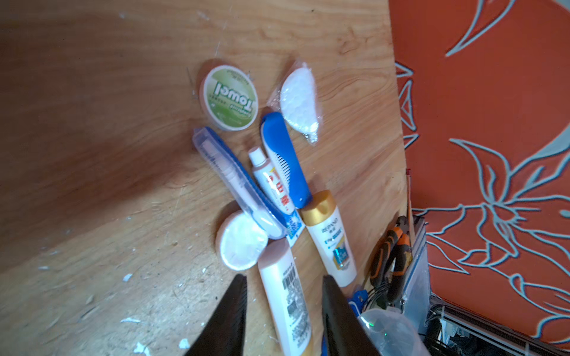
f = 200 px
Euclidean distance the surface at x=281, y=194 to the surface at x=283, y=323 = 10.7 centimeters
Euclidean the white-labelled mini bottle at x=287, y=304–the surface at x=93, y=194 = 16.1 centimeters
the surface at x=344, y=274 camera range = 24.4 centimeters
